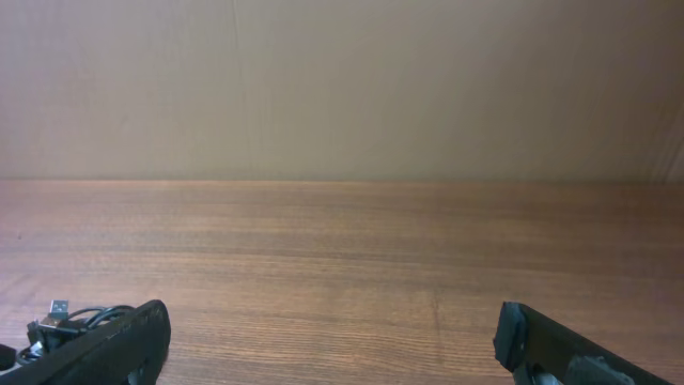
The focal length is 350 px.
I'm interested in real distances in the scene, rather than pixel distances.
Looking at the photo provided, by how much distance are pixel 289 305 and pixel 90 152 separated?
56.5 centimetres

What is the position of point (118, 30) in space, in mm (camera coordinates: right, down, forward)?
(-360, -263, 559)

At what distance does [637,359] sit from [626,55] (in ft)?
1.486

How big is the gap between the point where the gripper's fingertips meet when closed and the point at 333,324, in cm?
25.2

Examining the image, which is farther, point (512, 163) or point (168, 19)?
point (512, 163)

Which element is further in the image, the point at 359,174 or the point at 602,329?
the point at 359,174

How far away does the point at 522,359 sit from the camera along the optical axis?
85 mm

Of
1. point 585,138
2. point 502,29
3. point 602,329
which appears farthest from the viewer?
point 585,138

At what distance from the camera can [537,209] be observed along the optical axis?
51.3cm

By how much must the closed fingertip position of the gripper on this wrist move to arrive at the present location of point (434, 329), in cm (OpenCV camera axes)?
(8.9, 9.3, 22.6)

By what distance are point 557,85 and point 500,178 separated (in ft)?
0.563

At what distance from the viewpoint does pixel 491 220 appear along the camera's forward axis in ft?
1.605

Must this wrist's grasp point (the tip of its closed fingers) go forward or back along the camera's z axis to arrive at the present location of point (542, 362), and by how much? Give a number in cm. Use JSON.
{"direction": "back", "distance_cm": 1.7}

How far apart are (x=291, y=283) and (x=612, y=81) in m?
0.570

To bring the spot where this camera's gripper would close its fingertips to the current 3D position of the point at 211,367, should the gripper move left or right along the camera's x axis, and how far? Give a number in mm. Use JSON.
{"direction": "left", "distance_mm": 108}

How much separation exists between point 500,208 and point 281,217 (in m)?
0.329

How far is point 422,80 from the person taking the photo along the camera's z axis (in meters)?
0.556

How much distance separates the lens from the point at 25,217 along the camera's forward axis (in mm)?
544

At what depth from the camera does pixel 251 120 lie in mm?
610

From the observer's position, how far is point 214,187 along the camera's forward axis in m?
0.625

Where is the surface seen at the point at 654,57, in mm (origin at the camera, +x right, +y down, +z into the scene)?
(471, -200, 512)

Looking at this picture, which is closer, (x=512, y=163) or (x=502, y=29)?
(x=502, y=29)

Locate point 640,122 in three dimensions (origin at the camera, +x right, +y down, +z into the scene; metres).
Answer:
(0.488, -0.112, 0.554)

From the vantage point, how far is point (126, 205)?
571mm

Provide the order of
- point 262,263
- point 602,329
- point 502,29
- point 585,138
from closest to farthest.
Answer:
point 602,329 < point 262,263 < point 502,29 < point 585,138

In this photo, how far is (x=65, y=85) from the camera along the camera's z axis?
0.609 metres

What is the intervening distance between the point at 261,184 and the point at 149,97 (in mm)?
248
